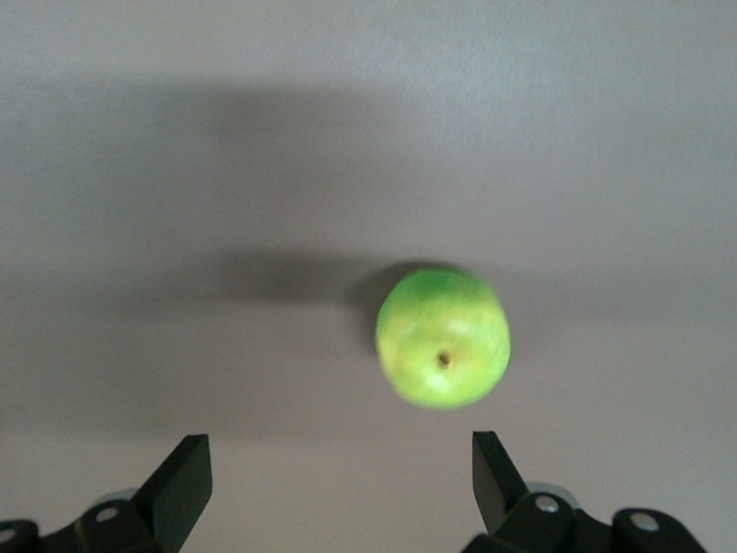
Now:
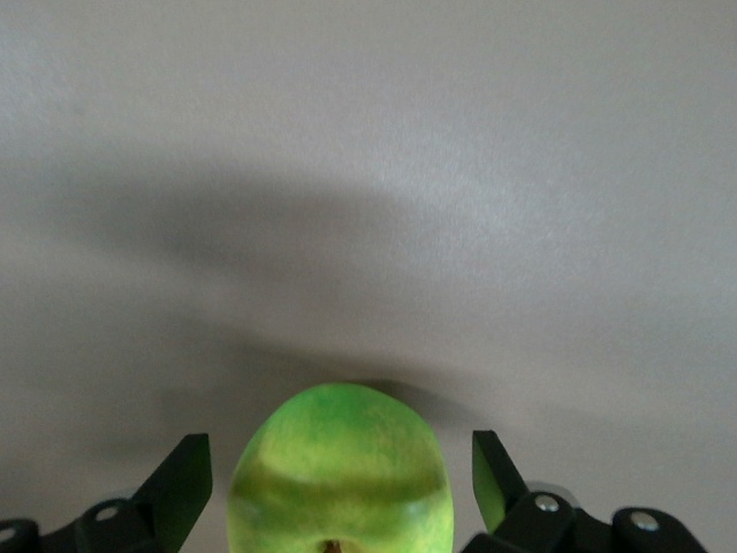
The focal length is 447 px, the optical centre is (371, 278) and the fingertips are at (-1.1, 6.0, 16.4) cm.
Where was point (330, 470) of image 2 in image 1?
[438, 311]
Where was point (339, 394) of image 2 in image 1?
[428, 274]
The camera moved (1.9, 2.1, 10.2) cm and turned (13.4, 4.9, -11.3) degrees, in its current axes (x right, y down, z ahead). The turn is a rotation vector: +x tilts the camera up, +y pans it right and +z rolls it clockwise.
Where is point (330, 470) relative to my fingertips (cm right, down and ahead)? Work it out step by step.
Same point in image 1: (438, 311)
Lens distortion: small
With the camera's turn undone = (438, 311) rotated by (-13.4, -4.9, 11.3) degrees = (383, 428)
Parallax in x = 383 - 330 = 53 px
Pixels from centre = 383 - 371 = 12 px
Depth = (focal length × move right - pixels from centre × move ahead) / parallax = (447 × 1.9 - 12 × 10.2) / 53 = (849.3 - 122.4) / 53 = 726.9 / 53 = 13.7 cm
Right of the camera = (x - centre x) × depth / focal length = (330 - 371) × 13.7 / 447 = -1.3 cm
Down from the camera = (y - centre y) × depth / focal length = (470 - 278) × 13.7 / 447 = 5.9 cm
Offset = (right, down, depth) - fingertips = (-1.3, 5.9, 13.7) - (-1.1, 6.0, 16.4) = (-0.2, -0.1, -2.7) cm
Would the fingertips close on that exact spot? maybe
